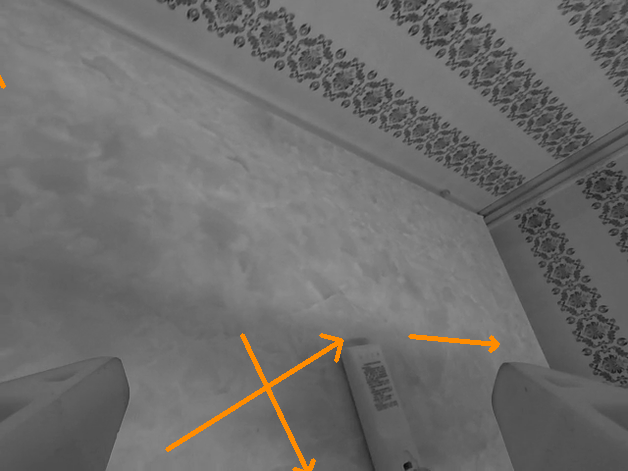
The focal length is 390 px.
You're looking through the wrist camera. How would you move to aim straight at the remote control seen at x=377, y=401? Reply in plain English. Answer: 6.2 cm to the right and 21.4 cm down, then it's aligned.
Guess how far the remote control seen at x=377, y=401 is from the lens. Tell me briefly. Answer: Around 34.9 cm.
